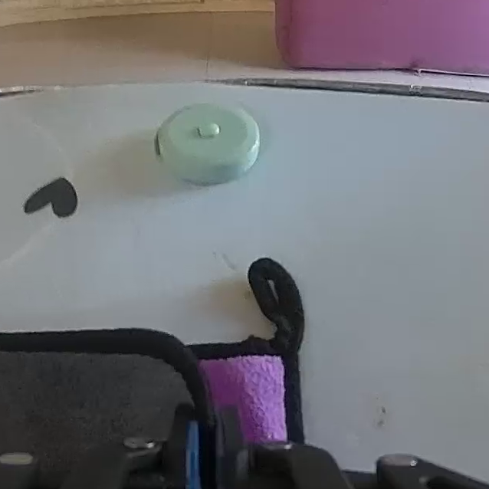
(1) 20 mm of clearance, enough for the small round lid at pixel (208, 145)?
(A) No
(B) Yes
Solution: A
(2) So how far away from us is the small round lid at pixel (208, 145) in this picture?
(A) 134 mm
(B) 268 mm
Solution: B
